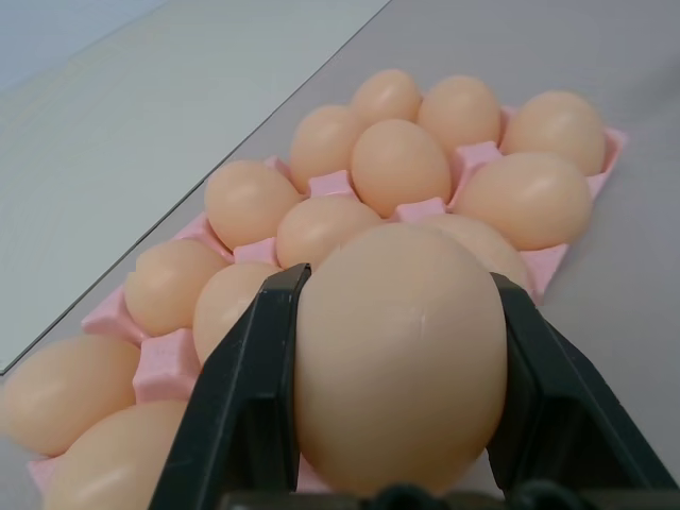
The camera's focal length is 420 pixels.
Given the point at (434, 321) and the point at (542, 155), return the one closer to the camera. The point at (434, 321).
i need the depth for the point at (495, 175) 142 mm.
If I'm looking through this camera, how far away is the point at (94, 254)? 234 mm.
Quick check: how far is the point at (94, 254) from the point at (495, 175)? 214 mm.
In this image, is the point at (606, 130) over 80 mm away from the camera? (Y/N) Y.
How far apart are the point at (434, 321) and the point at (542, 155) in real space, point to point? 103 mm.
